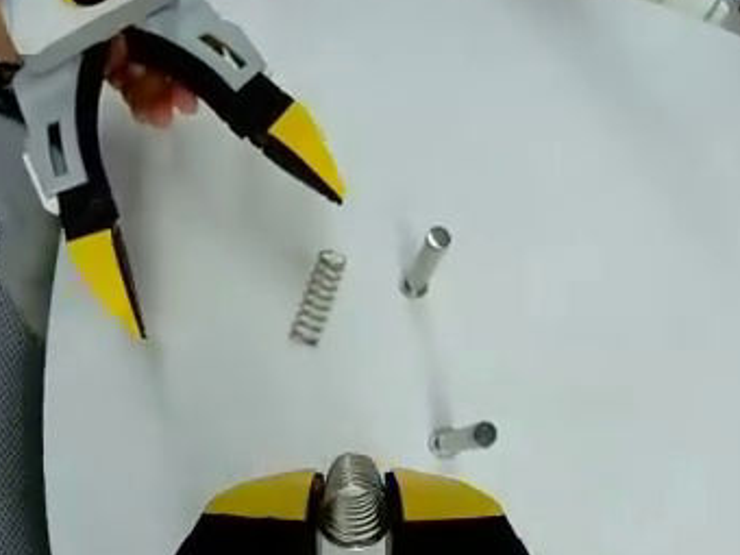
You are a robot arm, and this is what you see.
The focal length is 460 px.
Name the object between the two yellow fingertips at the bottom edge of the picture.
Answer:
A metal coil spring.
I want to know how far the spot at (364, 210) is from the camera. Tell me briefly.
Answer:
Close to 27.9 cm.
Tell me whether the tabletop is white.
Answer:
Yes, the tabletop is white.
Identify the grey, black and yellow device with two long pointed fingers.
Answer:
A hand-held gripper.
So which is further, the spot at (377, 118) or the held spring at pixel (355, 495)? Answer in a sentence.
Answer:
The spot at (377, 118) is more distant.
